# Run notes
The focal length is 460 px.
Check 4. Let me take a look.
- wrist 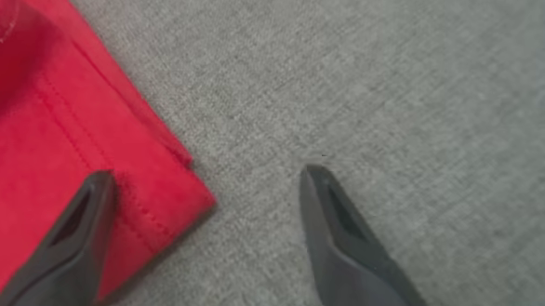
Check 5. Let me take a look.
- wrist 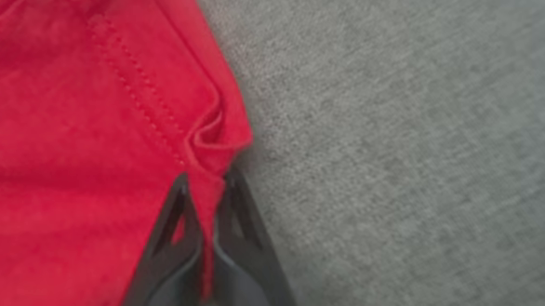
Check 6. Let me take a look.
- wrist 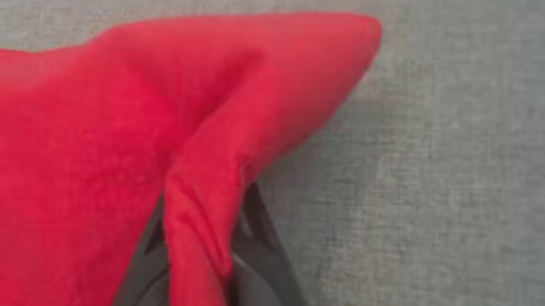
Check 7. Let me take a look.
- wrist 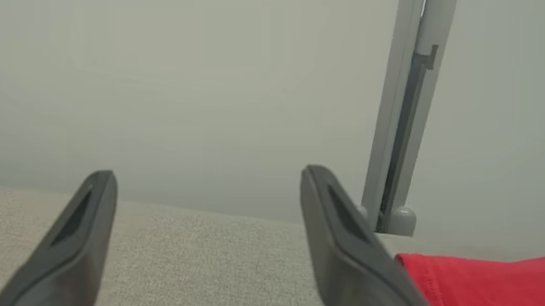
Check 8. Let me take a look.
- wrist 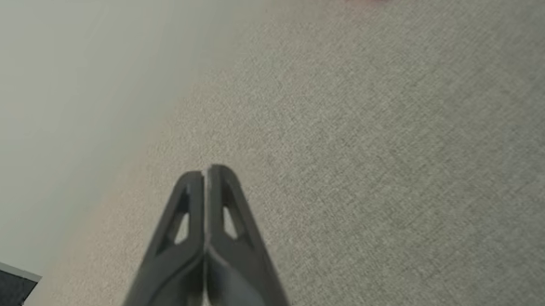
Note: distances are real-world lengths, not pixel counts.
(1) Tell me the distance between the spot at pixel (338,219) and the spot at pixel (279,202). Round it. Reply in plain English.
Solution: roughly 5 centimetres
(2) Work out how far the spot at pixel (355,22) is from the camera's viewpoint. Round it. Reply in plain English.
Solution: Roughly 29 centimetres from the viewpoint.
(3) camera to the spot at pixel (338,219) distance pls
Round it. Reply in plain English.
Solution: 23 centimetres.
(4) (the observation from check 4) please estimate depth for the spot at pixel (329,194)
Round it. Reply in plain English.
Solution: I'd say 10 centimetres.
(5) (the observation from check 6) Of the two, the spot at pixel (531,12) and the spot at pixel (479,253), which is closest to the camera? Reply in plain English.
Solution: That's the spot at pixel (479,253).
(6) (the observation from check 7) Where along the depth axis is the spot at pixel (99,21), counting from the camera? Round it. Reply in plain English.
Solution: 67 centimetres or so.
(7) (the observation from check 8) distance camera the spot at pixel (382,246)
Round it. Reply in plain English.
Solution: Its depth is about 21 centimetres.
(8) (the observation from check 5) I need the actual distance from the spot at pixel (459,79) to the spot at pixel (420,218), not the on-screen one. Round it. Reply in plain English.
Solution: I get 3 centimetres.
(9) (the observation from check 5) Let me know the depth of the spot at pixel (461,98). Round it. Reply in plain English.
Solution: It's roughly 10 centimetres from the lens.
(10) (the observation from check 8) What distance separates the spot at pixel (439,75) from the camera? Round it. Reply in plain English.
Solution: Roughly 22 centimetres.
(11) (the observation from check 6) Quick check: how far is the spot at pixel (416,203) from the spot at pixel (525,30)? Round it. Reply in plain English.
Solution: That's roughly 7 centimetres.
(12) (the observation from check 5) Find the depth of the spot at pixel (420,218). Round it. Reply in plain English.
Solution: 9 centimetres from the camera.
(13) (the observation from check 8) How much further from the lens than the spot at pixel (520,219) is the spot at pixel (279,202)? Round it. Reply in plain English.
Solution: Estimated 9 centimetres.
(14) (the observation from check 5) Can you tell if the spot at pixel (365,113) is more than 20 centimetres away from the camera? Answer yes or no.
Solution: no
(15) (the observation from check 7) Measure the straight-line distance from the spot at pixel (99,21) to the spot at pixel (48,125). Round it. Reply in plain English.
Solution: Best guess: 20 centimetres.
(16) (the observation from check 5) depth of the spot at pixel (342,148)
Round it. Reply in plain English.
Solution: About 10 centimetres from the camera.
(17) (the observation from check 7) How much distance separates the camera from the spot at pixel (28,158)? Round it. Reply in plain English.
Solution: About 76 centimetres from the camera.
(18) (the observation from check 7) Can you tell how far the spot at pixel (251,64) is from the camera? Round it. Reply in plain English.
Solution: Depth: 69 centimetres.
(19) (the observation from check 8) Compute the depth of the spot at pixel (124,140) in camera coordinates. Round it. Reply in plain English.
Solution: I'd estimate 87 centimetres.
